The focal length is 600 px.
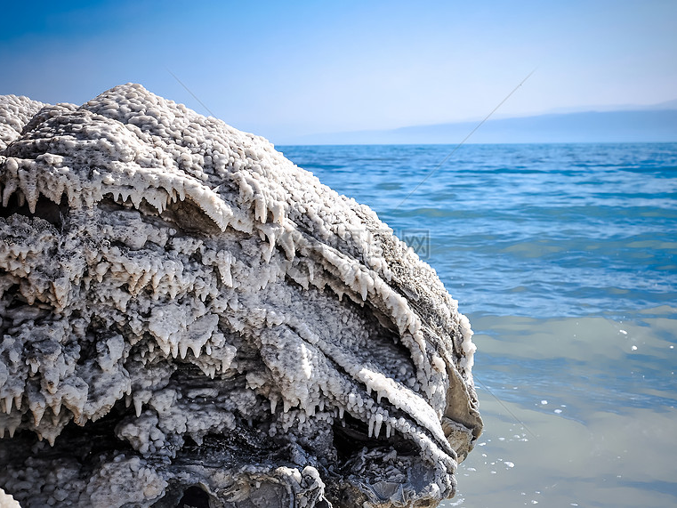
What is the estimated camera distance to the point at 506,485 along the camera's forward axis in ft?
9.62

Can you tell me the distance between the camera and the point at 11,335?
5.38ft

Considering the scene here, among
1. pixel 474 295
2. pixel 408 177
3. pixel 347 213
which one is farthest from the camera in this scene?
pixel 408 177

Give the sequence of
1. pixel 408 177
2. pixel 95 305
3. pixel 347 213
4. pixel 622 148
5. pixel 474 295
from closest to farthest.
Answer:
1. pixel 95 305
2. pixel 347 213
3. pixel 474 295
4. pixel 408 177
5. pixel 622 148

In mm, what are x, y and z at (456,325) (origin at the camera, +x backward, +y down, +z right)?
(-2371, 280, 466)

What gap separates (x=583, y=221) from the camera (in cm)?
1171

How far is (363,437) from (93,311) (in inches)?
37.6

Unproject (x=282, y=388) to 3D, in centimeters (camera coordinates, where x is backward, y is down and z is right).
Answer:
(-189, 42, -18)

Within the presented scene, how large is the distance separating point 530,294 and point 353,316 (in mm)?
4844

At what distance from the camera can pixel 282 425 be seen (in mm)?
1931

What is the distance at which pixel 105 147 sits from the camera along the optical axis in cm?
177

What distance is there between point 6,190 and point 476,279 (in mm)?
6252

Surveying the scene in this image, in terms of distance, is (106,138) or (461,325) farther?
(461,325)

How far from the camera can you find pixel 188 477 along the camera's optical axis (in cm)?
174

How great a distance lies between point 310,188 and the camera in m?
2.18

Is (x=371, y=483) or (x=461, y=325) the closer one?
(x=371, y=483)

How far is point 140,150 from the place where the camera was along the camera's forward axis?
71.8 inches

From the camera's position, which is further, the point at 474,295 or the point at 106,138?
the point at 474,295

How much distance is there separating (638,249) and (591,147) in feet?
157

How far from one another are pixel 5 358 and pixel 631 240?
32.9 ft

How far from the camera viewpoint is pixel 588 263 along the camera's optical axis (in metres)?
8.38

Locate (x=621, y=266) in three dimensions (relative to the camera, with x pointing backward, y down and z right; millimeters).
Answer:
(-8177, 170, 3866)

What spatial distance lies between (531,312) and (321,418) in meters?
4.27
